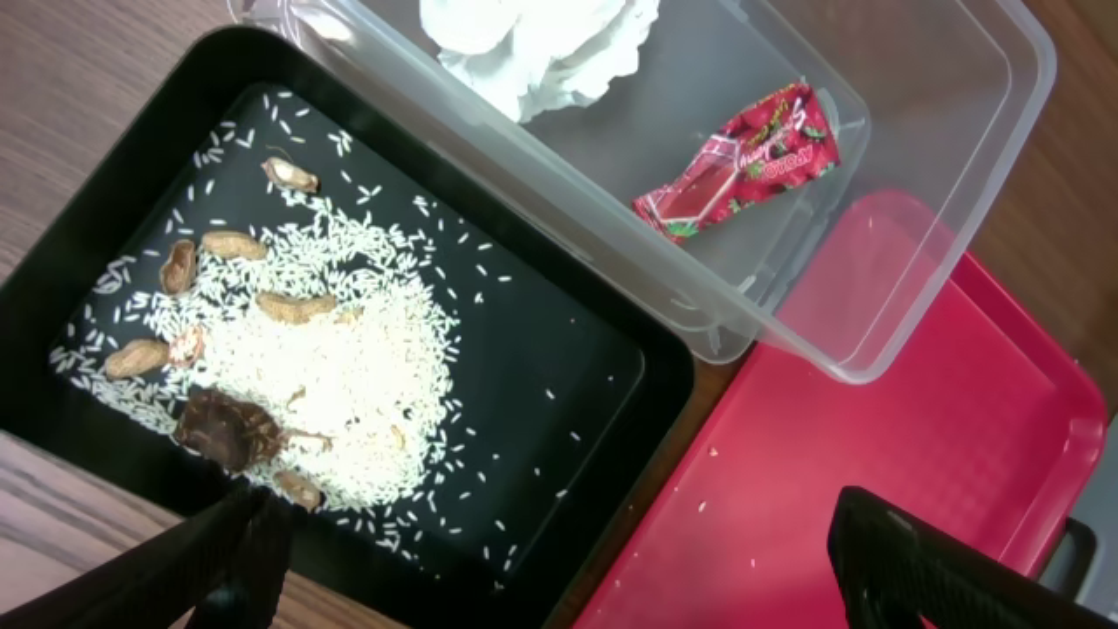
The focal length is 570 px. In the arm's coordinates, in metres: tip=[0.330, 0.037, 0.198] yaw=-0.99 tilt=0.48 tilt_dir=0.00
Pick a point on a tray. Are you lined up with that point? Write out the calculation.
Tray: at (572, 369)
Where the gripper would land: (447, 357)
Gap right in the image ≈ 0.067 m
Gap up in the image ≈ -0.008 m
Image right, in the arm's axes = (cos(yaw), sin(yaw)) = (cos(-0.99), sin(-0.99)) = (0.549, -0.836)
Image up, in the arm's axes = (-sin(yaw), cos(yaw)) = (0.836, 0.549)
Move = gap right · image right + gap up · image up = 0.067 · (0.549, -0.836) + (-0.008) · (0.836, 0.549) = (0.030, -0.060) m
New position = tip + move = (0.330, 0.037) + (0.030, -0.060) = (0.360, -0.023) m
Distance to move = √(0.030² + (-0.060)²) = 0.067 m
Lined up (within 0.02 m)? 0.067 ≥ 0.02, so no
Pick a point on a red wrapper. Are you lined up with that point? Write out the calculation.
Red wrapper: at (771, 151)
Where the gripper would land: (447, 357)
Gap right in the image ≈ 0.178 m
Gap up in the image ≈ 0.115 m
Image right, in the arm's axes = (cos(yaw), sin(yaw)) = (cos(-0.99), sin(-0.99)) = (0.549, -0.836)
Image up, in the arm's axes = (-sin(yaw), cos(yaw)) = (0.836, 0.549)
Move = gap right · image right + gap up · image up = 0.178 · (0.549, -0.836) + 0.115 · (0.836, 0.549) = (0.194, -0.086) m
New position = tip + move = (0.330, 0.037) + (0.194, -0.086) = (0.524, -0.049) m
Distance to move = √(0.194² + (-0.086)²) = 0.212 m
Lined up (within 0.02 m)? 0.212 ≥ 0.02, so no
